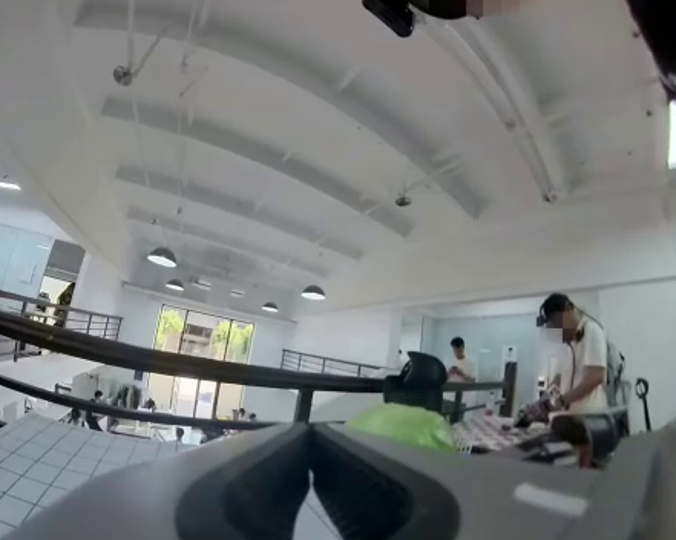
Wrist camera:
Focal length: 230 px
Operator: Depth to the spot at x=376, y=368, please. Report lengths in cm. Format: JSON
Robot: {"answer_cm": 434.0}
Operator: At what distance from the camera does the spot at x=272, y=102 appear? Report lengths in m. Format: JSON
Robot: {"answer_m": 2.459}
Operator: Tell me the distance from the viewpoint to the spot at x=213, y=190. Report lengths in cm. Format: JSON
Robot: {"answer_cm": 389.7}
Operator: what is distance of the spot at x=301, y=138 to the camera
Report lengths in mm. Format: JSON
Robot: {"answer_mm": 2982}
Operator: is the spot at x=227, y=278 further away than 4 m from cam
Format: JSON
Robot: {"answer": true}
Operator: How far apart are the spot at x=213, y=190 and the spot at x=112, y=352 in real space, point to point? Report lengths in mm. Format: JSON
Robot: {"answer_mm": 4151}
